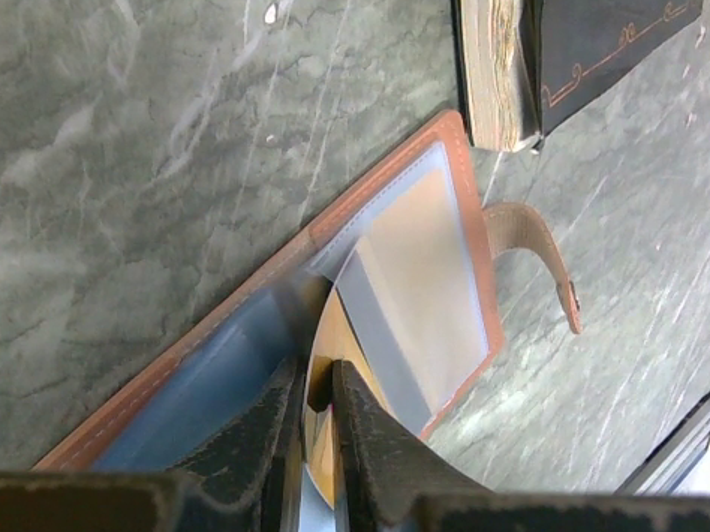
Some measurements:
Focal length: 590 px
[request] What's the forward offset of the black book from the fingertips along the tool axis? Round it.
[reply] 7 centimetres.
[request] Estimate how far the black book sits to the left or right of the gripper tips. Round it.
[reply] Right 6 centimetres.
